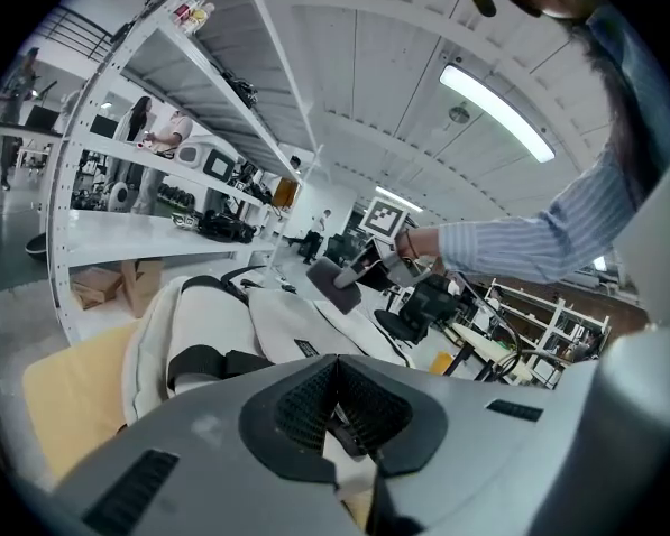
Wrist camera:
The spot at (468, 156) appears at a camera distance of 179.3 centimeters.
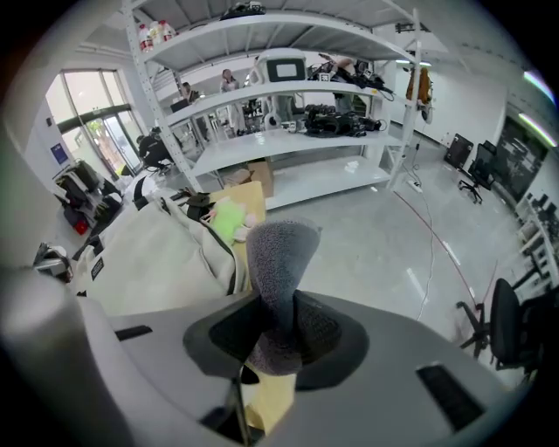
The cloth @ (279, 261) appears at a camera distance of 9.8 centimeters.
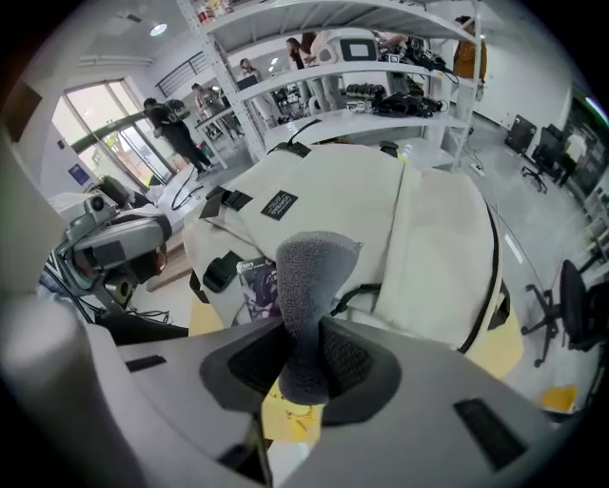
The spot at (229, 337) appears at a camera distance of 6.5 centimeters.
